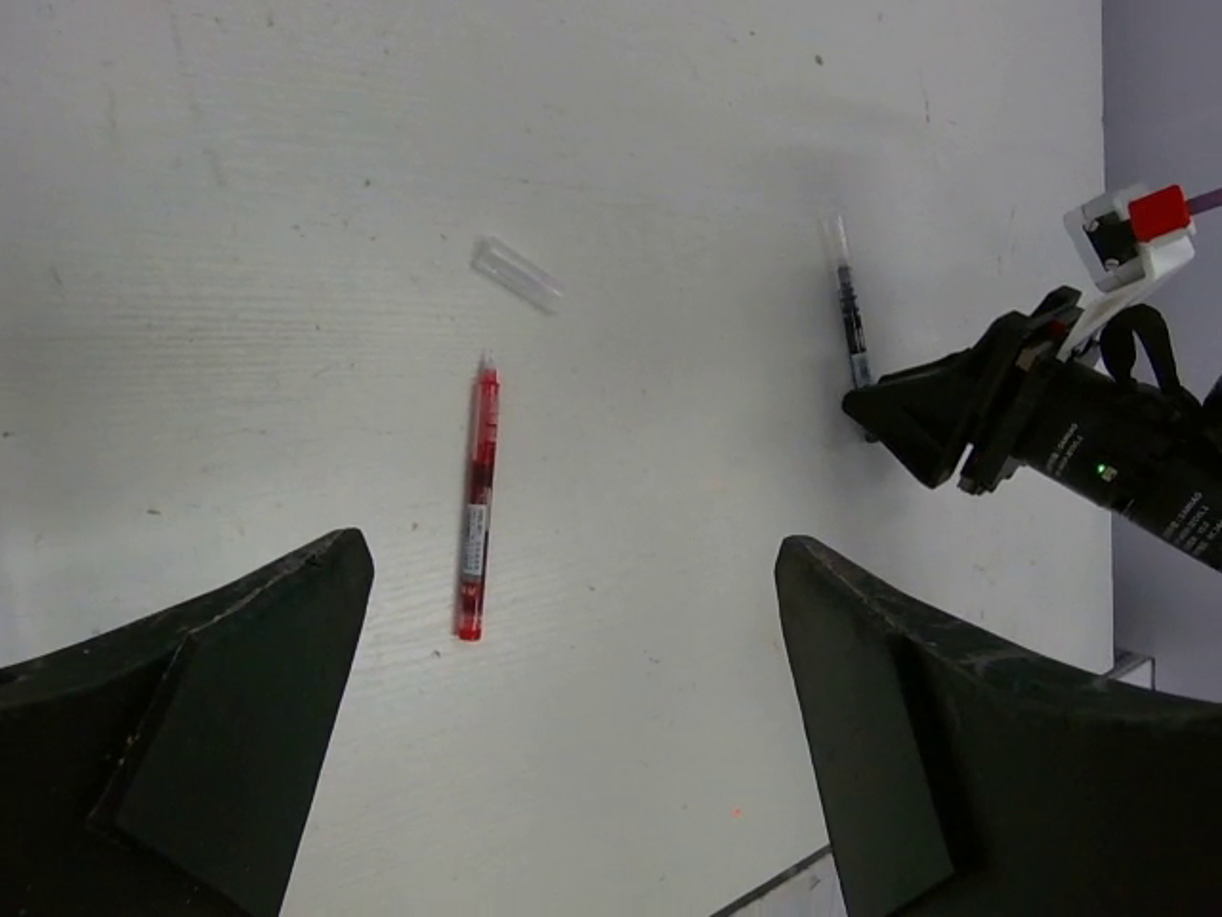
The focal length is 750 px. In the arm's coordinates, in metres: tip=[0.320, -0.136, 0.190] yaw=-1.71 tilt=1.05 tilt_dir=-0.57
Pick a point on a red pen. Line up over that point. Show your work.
Red pen: pixel (472, 574)
Going straight down, the gripper lands at: (323, 517)
Gap right in the picture ≈ 0.060 m
Gap up in the picture ≈ -0.025 m
Picture right, in the arm's axes = (cos(yaw), sin(yaw)) = (cos(-1.71), sin(-1.71)) = (-0.139, -0.990)
Picture up, in the arm's axes = (-sin(yaw), cos(yaw)) = (0.990, -0.139)
Move = gap right × picture right + gap up × picture up = 0.060 × (-0.139, -0.990) + (-0.025) × (0.990, -0.139) = (-0.033, -0.056) m
Goal = tip + move = (0.320, -0.136) + (-0.033, -0.056) = (0.287, -0.192) m
Length of the move = √((-0.033)² + (-0.056)²) = 0.065 m
Lined up before the move (within 0.02 m)? 0.065 ≥ 0.02, so no
